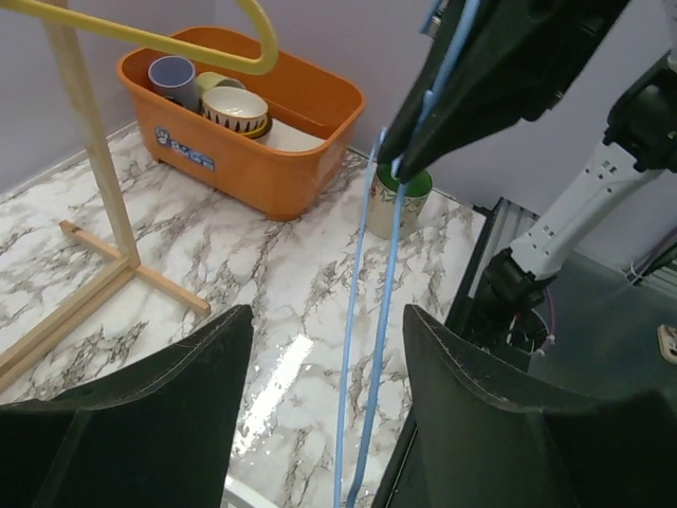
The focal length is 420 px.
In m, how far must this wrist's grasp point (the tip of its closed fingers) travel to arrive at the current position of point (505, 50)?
0.12

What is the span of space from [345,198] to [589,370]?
521 millimetres

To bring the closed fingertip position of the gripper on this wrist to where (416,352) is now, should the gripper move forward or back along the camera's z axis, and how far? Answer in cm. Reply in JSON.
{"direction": "back", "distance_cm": 2.9}

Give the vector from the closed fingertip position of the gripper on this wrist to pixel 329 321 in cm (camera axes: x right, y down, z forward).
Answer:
(-1.2, 7.6, 48.8)

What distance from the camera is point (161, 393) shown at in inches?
3.01

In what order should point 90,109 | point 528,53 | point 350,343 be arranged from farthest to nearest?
point 350,343 > point 90,109 > point 528,53

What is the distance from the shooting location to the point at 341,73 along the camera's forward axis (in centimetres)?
87.8

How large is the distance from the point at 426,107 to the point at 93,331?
55.4cm

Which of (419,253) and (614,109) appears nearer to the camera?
(614,109)

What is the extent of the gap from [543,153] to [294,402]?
656 mm

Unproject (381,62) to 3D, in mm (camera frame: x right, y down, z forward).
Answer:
(80, -393, 826)

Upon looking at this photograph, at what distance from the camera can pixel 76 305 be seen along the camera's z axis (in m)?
0.54

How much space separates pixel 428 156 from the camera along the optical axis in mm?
181

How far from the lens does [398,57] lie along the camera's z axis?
80.5 cm

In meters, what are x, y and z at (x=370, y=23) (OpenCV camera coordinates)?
(0.056, -0.450, 0.787)

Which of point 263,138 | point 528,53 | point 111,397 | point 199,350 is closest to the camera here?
point 111,397

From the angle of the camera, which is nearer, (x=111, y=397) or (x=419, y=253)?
(x=111, y=397)

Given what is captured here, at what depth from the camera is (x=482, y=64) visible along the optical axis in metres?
0.16

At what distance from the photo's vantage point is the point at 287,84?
0.83 meters

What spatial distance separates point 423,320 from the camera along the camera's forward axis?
12.0 cm

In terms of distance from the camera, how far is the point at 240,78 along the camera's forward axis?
865 millimetres

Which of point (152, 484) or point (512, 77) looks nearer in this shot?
point (152, 484)

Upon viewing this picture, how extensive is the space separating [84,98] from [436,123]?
38.1 cm

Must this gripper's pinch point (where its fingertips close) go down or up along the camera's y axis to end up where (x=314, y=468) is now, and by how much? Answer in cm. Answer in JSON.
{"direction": "down", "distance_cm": 23.7}

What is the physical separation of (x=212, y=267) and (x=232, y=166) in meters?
0.17

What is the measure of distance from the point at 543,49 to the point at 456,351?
142mm

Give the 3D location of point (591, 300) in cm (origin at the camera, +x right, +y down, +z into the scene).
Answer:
(47.1, 7.7, 77.2)
